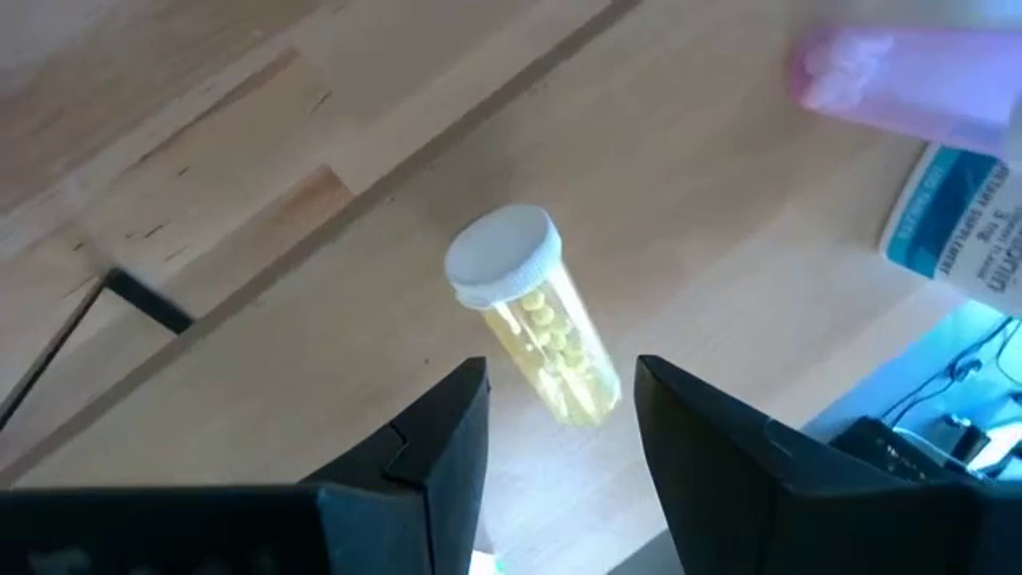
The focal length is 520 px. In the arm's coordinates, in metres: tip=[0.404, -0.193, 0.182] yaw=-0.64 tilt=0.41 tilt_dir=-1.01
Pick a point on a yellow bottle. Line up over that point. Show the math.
Yellow bottle: pixel (535, 315)
Where the gripper would land: (402, 158)
Offset right in the image ≈ -0.004 m
Offset up in the image ≈ 0.011 m (as if seen from straight overhead; perspective puts the point's pixel below the landing spot)
Image right, in the arm's axes = (cos(yaw), sin(yaw)) = (cos(-0.64), sin(-0.64)) = (0.802, -0.597)
Image up, in the arm's axes = (-sin(yaw), cos(yaw)) = (0.597, 0.802)
Move = offset right × image right + offset up × image up = -0.004 × (0.802, -0.597) + 0.011 × (0.597, 0.802) = (0.003, 0.011) m
Goal = tip + move = (0.404, -0.193) + (0.003, 0.011) = (0.407, -0.182) m
Distance to move = √(0.003² + 0.011²) = 0.011 m
Lined up before moving (within 0.02 m)? 0.011 < 0.02, so yes
